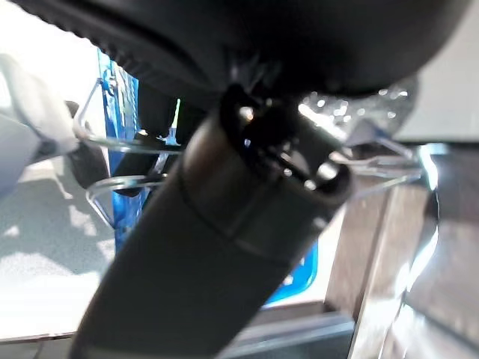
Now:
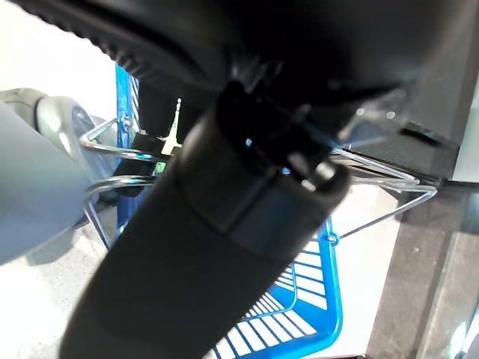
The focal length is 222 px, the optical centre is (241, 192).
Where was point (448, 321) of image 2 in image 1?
[390, 263]
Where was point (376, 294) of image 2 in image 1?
[330, 246]
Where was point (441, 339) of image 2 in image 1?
[385, 278]
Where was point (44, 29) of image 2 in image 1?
out of view
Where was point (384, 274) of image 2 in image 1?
[337, 227]
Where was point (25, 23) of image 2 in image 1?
out of view
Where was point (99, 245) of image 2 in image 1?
hidden
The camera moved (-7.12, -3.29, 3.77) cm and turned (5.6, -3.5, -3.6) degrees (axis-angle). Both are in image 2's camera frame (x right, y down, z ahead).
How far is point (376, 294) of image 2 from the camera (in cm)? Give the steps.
Same point in image 1: (330, 246)
Lens distortion: small
Corrected for the turn = (330, 246) rotated by (-5.6, 3.5, 3.6) degrees = (345, 278)
Parallax in x = 345 - 376 = -31 px
Pixels from centre = 345 - 241 = 104 px
Depth = (focal length · move right - pixels from centre · move ahead) / parallax = (222 · (-7.12) - 104 · 3.77) / (-31) = (-1580.64 - 392.08) / (-31) = -1972.72 / (-31) = 63.6 cm
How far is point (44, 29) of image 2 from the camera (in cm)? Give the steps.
Same point in image 1: out of view, so can't triangulate
Depth ≈ 36.4 cm
